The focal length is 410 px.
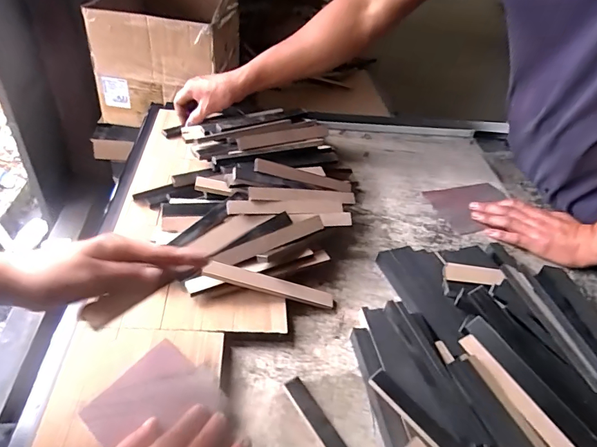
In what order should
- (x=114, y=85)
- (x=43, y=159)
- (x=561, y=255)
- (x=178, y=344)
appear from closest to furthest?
(x=178, y=344) < (x=561, y=255) < (x=114, y=85) < (x=43, y=159)

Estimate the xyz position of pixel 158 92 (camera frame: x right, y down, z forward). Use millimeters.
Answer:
(-417, -386, 1201)

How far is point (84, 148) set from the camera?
5.105 feet

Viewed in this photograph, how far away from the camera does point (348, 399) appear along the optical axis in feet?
1.518

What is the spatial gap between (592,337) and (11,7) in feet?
5.708

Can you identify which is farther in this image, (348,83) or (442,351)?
(348,83)

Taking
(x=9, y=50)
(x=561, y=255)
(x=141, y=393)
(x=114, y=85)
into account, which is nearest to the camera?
(x=141, y=393)

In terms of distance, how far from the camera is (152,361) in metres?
0.445

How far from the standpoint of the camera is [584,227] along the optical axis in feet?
2.206

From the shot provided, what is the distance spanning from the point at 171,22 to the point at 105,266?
37.28 inches

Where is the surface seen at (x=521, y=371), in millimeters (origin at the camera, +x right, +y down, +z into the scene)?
(229, 153, 441)

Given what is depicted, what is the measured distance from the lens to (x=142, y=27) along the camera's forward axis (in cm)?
107.0

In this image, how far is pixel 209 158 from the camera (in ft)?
2.142

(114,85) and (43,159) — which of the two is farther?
(43,159)

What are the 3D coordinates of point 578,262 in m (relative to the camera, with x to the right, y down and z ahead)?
(0.427, 0.060, 0.659)

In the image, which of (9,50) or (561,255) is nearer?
(561,255)

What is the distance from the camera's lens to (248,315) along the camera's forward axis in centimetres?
50.2

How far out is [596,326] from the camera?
475mm

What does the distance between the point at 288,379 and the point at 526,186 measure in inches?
25.40

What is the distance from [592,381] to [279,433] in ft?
1.016

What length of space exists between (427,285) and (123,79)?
3.415ft

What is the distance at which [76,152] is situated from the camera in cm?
154.8

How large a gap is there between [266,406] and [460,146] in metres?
0.723
